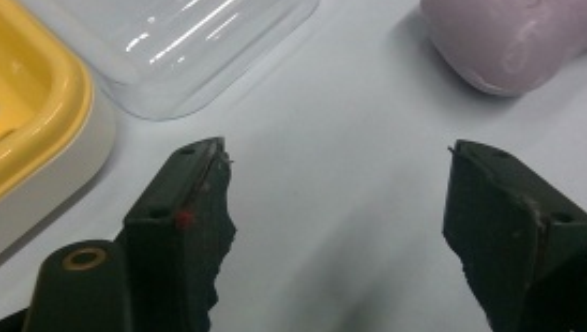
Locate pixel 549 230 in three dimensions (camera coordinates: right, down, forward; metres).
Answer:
(0.038, 0.009, 0.068)

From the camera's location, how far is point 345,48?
175 millimetres

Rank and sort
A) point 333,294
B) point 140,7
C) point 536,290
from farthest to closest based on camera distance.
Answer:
point 140,7 → point 333,294 → point 536,290

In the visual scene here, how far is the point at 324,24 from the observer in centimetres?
18.0

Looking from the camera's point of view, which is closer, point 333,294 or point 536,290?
point 536,290

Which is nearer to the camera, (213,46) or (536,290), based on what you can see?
(536,290)

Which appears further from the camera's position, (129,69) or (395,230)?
(129,69)

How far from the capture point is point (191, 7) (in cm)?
18.6

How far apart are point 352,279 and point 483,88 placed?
0.07 meters

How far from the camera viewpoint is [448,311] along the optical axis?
0.432ft

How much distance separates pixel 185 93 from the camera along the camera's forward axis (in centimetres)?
16.8

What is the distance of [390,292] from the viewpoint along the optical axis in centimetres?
13.5

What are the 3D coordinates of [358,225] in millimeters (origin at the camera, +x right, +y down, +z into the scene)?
(20, 18, 144)

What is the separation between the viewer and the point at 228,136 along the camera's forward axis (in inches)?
6.31

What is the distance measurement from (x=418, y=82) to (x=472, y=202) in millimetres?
87

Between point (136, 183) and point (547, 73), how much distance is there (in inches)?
5.33

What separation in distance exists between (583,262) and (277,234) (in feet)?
0.29

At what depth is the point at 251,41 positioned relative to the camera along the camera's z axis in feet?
0.58

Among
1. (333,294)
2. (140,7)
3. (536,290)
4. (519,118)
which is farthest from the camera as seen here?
(140,7)

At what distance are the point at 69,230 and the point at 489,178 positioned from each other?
126 mm

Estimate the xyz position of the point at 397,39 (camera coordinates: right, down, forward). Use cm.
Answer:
(3.9, -4.8, 17.5)

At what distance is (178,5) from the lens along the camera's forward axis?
187 mm

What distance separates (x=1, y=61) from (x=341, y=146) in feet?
0.40
